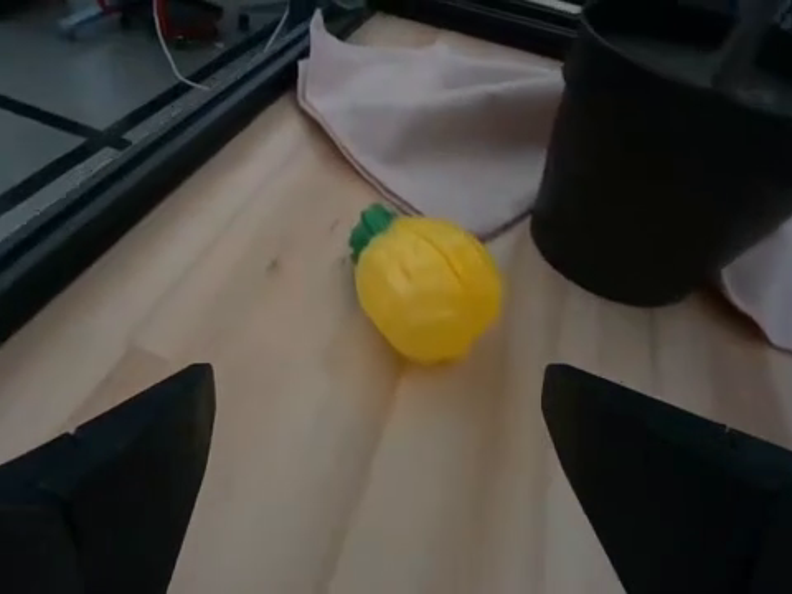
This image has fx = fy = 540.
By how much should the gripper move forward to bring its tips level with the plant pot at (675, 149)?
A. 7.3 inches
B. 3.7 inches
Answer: B
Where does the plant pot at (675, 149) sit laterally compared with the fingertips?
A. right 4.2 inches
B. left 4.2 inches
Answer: A
